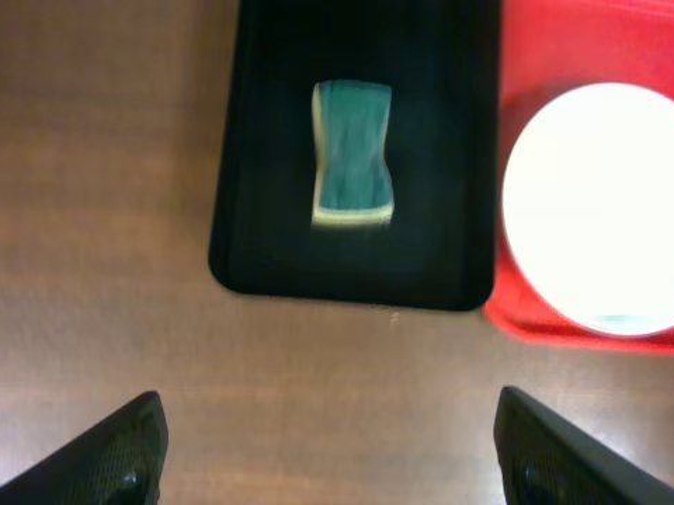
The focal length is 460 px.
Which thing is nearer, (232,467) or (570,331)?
(232,467)

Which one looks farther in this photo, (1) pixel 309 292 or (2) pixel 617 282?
(2) pixel 617 282

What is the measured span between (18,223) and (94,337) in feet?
0.309

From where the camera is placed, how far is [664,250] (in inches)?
14.07

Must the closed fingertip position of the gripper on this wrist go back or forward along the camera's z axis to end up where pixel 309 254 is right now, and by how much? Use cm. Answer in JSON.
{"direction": "forward", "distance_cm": 23.1}

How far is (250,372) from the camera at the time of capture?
12.37 inches

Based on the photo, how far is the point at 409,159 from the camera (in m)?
0.343

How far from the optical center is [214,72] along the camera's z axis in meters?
0.338

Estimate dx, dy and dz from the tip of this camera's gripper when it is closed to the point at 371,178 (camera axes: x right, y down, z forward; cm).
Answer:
(2.5, -8.3, 21.2)

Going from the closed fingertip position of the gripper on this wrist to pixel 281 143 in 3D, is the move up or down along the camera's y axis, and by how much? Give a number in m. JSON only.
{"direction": "up", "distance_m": 0.113}

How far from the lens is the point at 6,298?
302 millimetres

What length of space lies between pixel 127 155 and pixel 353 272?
7.15 inches

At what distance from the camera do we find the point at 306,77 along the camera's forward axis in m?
0.342

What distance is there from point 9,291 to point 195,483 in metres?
0.180

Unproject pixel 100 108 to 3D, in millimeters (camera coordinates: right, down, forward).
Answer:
(-170, -103, 324)

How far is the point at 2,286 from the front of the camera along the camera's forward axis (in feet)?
0.991

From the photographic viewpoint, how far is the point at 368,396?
12.68 inches

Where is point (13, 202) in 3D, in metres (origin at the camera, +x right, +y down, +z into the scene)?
(-0.223, -0.034, 0.309)

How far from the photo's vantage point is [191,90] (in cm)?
33.4

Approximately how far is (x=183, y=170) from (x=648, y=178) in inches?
14.21

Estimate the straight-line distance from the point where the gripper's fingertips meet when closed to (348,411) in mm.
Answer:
237

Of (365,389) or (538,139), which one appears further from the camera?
(538,139)

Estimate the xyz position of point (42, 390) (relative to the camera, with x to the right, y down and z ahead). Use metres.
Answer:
(-0.194, 0.091, 0.297)

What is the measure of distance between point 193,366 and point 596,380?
297 mm
